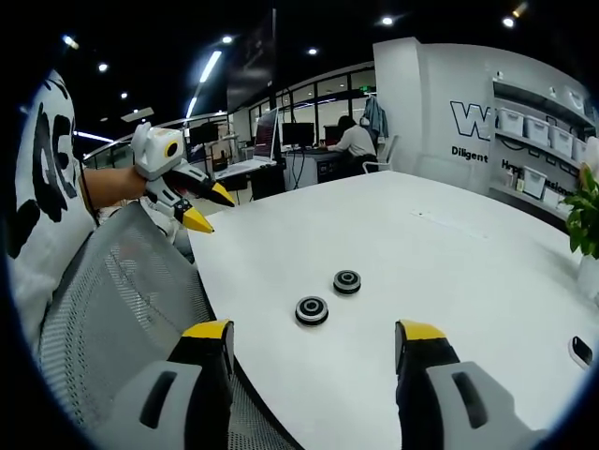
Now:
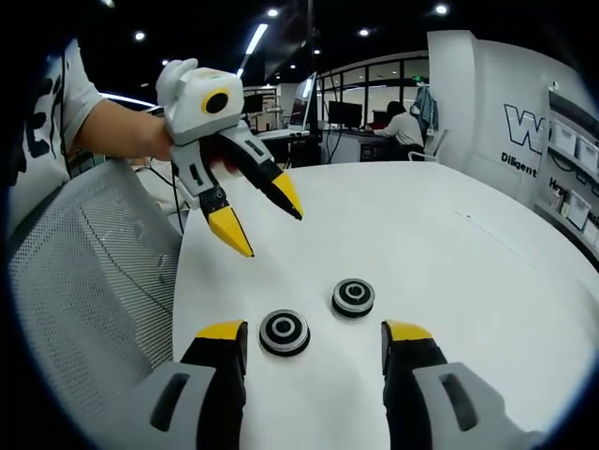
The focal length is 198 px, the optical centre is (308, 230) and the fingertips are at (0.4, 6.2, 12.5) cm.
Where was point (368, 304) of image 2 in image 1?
[357, 283]
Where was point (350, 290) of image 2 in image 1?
[344, 277]
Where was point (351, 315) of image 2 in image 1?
[347, 292]
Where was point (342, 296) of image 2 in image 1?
[339, 281]
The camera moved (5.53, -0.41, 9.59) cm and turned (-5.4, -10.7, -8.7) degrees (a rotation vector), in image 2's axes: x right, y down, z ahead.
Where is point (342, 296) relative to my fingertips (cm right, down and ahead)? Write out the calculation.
In image 1: (339, 281)
Lens distortion: small
With the camera's turn undone = (339, 281) rotated by (5.4, 10.7, 8.7) degrees = (370, 270)
Shift in x = 370 - 342 = 28 px
Pixels from centre = 370 - 308 = 62 px
Depth = (focal length · move right - pixels from centre · move ahead) / shift = (198 · 5.53 - 62 · 9.59) / 28 = (1094.94 - 594.58) / 28 = 500.36 / 28 = 17.9 cm
Right of the camera ≈ 3.2 cm
Down from the camera ≈ 6.3 cm
From the fingertips = (right, down, depth) - fingertips = (3.2, 6.3, 17.9) - (0.4, 6.2, 12.5) = (2.8, 0.1, 5.4) cm
Between the fingers? no
